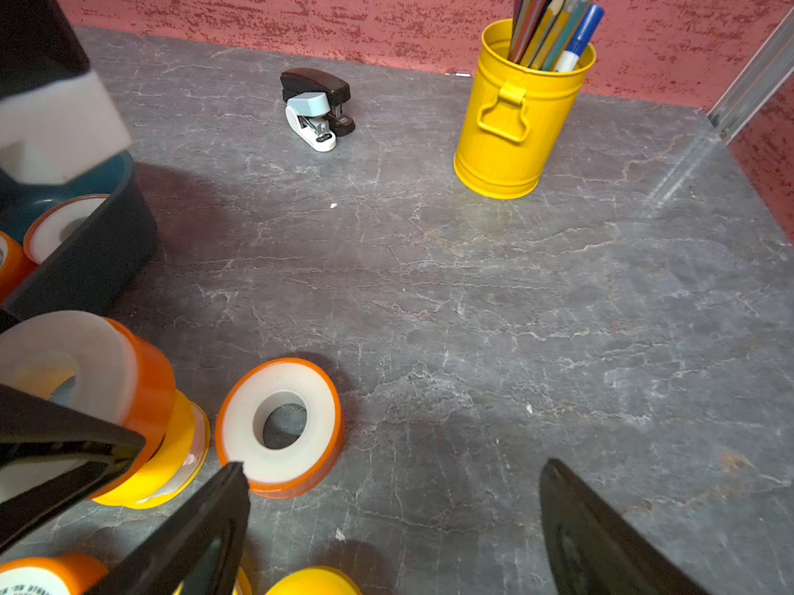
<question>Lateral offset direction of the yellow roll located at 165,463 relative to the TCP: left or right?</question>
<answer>I'm going with left.</answer>
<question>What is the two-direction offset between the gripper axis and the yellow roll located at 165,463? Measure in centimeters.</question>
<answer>Move 11.5 cm left and 6.2 cm down.</answer>
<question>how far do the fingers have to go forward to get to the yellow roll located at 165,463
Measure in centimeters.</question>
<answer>About 5.3 cm, forward only.</answer>
